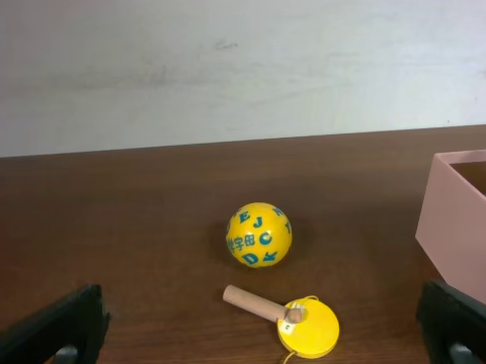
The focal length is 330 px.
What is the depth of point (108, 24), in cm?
51.1
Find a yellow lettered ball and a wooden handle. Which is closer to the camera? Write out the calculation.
Yellow lettered ball: pixel (258, 229), depth ≈ 32.1 cm
Wooden handle: pixel (271, 311), depth ≈ 27.4 cm
Comparison: 27.4 < 32.1
Closer: wooden handle
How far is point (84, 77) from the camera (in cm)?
54.8
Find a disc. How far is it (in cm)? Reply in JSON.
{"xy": [310, 337], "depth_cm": 25.6}
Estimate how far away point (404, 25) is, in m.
0.533
